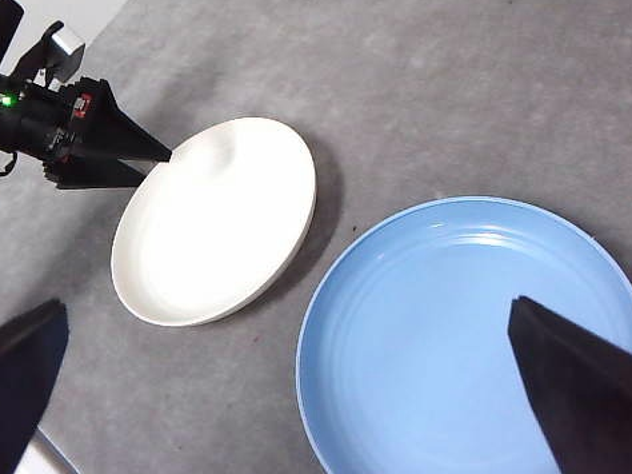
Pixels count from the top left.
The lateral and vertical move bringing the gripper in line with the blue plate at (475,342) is 4.4 inches to the right and 6.0 inches down.
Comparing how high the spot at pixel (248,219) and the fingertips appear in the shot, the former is higher.
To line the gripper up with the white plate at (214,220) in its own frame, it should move 2.5 inches to the left and 6.1 inches down.
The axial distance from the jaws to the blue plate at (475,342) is 7.6 inches.
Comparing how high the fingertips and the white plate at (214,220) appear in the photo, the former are lower.
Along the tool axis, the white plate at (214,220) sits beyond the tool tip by 14.4 inches.
